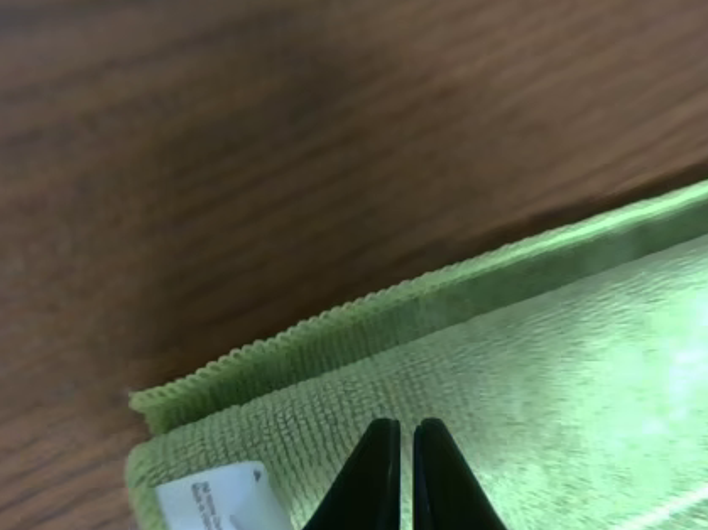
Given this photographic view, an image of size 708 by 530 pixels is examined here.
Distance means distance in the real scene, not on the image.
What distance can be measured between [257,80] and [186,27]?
23 millimetres

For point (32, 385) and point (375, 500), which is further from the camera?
point (32, 385)

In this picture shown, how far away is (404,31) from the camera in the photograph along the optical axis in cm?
14.9

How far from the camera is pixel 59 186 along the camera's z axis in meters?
0.141

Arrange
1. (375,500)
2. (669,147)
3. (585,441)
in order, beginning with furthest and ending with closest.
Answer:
(669,147) > (585,441) > (375,500)

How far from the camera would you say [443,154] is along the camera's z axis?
14.6 cm

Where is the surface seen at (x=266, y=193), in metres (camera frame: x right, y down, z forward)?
(-0.022, -0.019, 0.143)

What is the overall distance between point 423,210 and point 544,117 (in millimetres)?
44

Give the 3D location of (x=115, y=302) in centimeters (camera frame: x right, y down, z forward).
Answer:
(-5.8, 0.9, 13.9)

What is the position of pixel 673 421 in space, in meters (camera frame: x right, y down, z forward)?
(0.080, 0.039, 0.131)

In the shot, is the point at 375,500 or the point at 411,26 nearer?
the point at 375,500

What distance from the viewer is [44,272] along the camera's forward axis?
13.9 cm

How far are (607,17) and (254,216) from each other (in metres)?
0.117

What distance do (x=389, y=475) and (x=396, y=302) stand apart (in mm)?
68

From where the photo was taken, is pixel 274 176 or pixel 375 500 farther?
pixel 274 176

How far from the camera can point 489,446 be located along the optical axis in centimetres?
12.5

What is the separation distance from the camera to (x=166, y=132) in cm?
14.4

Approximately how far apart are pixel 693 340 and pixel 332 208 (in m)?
0.097

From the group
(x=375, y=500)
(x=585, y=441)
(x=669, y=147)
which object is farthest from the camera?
(x=669, y=147)

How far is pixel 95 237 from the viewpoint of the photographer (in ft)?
0.460

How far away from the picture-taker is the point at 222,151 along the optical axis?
0.144 metres

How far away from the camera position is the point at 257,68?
0.146 meters

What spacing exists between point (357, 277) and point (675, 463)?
0.305 ft
